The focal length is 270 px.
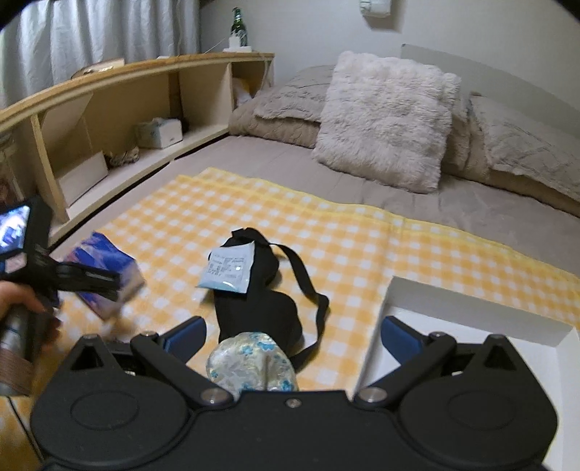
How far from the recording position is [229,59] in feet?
2.495

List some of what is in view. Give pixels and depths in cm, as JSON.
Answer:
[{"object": "floral pouch", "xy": [250, 358], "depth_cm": 23.0}, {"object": "fluffy cushion", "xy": [384, 120], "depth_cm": 59.2}, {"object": "green bottle", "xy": [237, 26], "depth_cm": 89.2}, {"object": "black eye mask", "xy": [257, 300], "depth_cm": 33.5}, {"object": "white box", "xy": [447, 322], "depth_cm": 31.6}, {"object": "pale blue sachet", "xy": [228, 270], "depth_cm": 36.3}]

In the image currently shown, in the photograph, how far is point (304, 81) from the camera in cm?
79.5

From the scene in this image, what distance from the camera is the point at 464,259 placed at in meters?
0.412

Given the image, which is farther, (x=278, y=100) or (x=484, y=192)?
(x=278, y=100)

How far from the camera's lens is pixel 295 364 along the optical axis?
0.937 ft

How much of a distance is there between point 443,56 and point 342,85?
58.3 centimetres

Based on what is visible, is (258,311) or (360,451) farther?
(258,311)

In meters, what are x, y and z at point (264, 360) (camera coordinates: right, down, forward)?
(-0.028, 0.100, 0.234)

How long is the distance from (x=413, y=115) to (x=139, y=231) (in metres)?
0.669

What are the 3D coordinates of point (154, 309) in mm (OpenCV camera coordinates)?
(-192, 78, 327)

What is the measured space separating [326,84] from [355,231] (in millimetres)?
575

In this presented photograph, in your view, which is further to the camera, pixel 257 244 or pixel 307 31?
pixel 307 31

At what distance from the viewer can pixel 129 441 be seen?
0.115 ft

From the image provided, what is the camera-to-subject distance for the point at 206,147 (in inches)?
31.80

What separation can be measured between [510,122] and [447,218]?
54.3cm

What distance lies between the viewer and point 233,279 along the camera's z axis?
1.153 feet

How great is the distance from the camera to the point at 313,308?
13.85 inches
